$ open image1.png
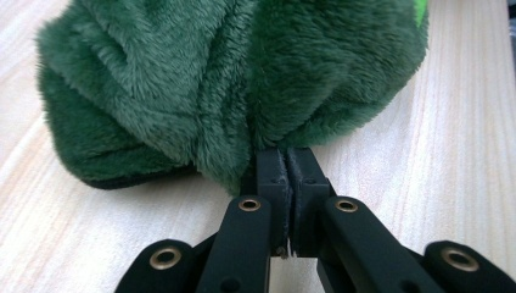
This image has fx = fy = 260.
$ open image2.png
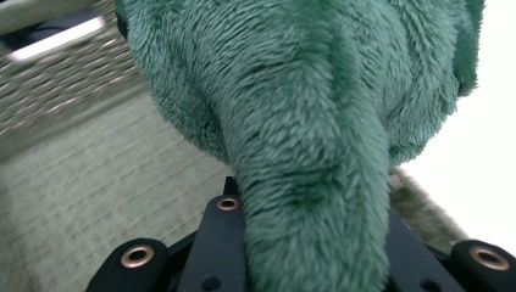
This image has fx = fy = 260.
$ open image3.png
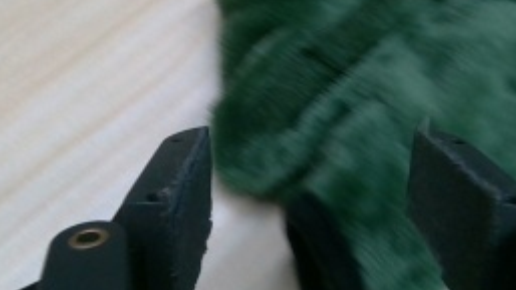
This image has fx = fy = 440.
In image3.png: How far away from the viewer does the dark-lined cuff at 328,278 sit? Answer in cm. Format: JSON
{"estimate_cm": 13.6}
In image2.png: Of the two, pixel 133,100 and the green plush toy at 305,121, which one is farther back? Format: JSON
{"estimate": "pixel 133,100"}
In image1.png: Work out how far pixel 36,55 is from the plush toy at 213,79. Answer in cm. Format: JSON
{"estimate_cm": 12.9}
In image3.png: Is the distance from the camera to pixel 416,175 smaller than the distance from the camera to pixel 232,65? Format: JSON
{"estimate": true}
